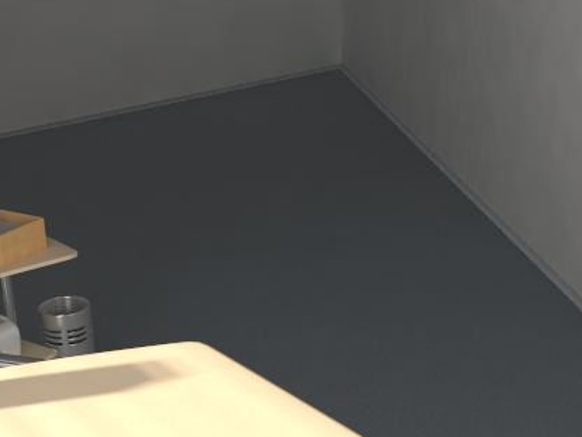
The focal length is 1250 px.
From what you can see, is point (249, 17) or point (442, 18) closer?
point (442, 18)

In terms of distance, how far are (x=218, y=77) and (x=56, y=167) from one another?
88.9 inches

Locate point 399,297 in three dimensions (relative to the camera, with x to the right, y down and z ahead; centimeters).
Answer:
(50, 37, 584)

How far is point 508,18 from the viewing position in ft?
20.8

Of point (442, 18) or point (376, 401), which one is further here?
point (442, 18)

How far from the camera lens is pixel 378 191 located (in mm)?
7387

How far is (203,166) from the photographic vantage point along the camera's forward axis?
26.5ft

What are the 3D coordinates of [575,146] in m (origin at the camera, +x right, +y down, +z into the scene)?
(1.24, -0.31, 5.59)

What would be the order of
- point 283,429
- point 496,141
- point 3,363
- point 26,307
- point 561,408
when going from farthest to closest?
point 496,141 > point 26,307 > point 561,408 > point 3,363 > point 283,429

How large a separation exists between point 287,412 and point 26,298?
458 cm

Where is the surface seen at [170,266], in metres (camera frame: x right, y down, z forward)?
(-0.62, 0.24, 6.35)

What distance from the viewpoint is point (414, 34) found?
27.0ft

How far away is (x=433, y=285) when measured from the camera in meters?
5.95

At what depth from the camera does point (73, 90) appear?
9339mm

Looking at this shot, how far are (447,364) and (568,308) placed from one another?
80 cm

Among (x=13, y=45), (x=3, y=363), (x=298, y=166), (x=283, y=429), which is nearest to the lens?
(x=283, y=429)

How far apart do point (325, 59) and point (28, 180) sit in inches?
140

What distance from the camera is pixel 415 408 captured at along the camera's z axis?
15.7 feet

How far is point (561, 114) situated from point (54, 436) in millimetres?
4474

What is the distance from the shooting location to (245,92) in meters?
10.1

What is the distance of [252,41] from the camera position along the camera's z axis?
33.5 feet

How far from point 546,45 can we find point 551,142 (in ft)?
1.46

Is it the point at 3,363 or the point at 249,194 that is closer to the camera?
the point at 3,363
